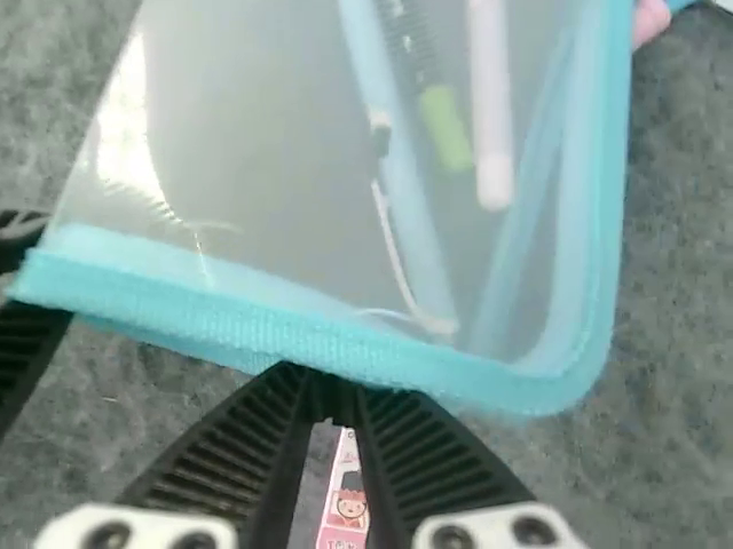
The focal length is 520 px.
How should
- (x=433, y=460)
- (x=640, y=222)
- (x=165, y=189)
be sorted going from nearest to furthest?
1. (x=433, y=460)
2. (x=165, y=189)
3. (x=640, y=222)

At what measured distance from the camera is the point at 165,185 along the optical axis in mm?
166

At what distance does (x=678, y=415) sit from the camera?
0.629ft

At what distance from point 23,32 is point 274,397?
0.189m

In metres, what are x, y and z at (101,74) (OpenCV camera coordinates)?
(-0.096, -0.072, 0.194)

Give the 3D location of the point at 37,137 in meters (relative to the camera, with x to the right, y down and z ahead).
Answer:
(-0.123, -0.050, 0.198)

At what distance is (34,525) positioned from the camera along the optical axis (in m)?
0.181

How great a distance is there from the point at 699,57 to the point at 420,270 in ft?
0.426

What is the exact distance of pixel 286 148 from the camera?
17.6 cm

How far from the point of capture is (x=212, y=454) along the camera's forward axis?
82 millimetres

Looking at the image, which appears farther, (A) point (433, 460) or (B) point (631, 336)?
(B) point (631, 336)

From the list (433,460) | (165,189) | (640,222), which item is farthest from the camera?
(640,222)

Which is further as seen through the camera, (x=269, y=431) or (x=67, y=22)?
(x=67, y=22)

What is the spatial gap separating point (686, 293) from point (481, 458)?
14.9 centimetres

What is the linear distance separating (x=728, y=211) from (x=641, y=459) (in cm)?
9.6

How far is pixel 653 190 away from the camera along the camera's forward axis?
7.47 inches

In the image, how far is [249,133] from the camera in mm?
173

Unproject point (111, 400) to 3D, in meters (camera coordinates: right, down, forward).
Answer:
(-0.087, 0.046, 0.182)

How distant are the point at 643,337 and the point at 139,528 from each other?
0.593 ft

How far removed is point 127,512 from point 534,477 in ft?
0.528

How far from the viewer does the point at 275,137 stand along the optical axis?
17.5 centimetres

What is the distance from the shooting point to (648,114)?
0.189 meters
